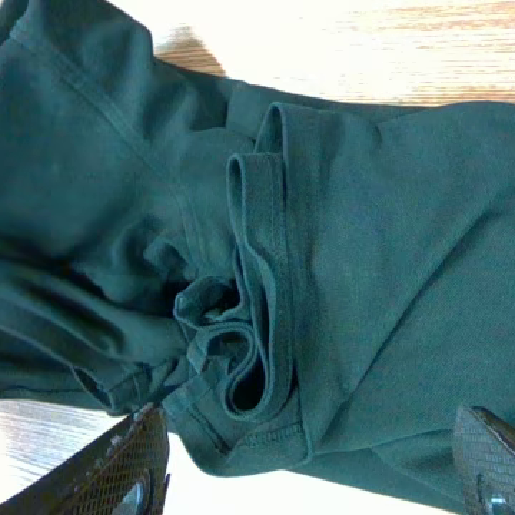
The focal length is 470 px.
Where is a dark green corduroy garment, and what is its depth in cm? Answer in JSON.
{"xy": [286, 263], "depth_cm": 20.9}
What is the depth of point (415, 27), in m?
0.24
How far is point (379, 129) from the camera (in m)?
0.23
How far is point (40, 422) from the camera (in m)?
0.31
